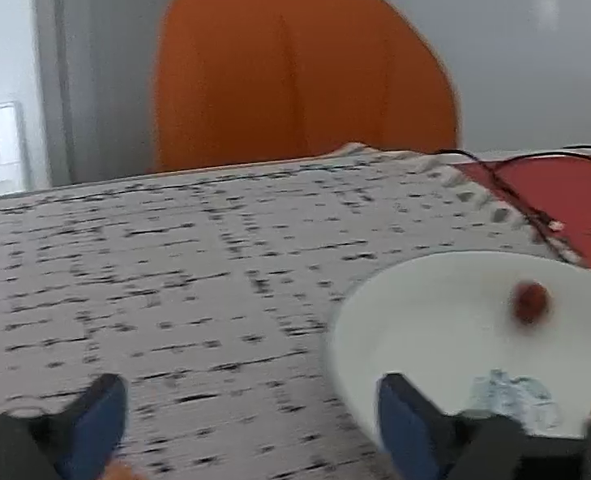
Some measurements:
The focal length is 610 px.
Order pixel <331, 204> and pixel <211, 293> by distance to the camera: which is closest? pixel <211, 293>
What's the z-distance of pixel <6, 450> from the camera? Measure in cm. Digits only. 8.0
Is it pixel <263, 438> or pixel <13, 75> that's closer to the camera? pixel <263, 438>
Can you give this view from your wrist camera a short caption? A gripper reaches over a table with a brick-like pattern, with a white dish on it and an orange chair behind.
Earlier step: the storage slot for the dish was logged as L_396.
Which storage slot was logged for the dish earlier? L_396
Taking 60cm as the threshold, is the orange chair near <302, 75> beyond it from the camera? Yep
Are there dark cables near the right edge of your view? Yes, there are.
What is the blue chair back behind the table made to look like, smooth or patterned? The chair back behind the table is orange rather than blue, and it looks mostly smooth.
